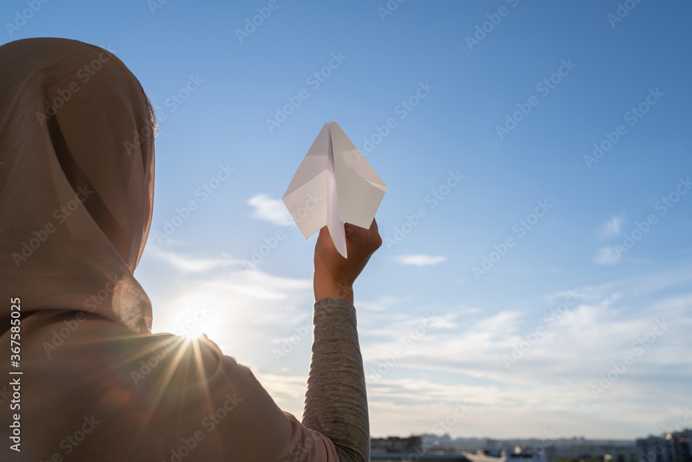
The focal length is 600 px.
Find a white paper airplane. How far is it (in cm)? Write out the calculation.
Position in the image: (333, 188)
Opposite edges: (338, 125), (339, 253)
Size in pixels = √((339 - 338)² + (253 - 125)²) = 128 px
Actual size ≈ 17.0 cm
Depth = focal length × actual size / size in pixels = 600 × 17.0 / 128 = 79.7 cm
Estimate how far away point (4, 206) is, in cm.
70.0
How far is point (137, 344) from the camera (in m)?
0.69
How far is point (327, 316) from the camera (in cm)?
76.3
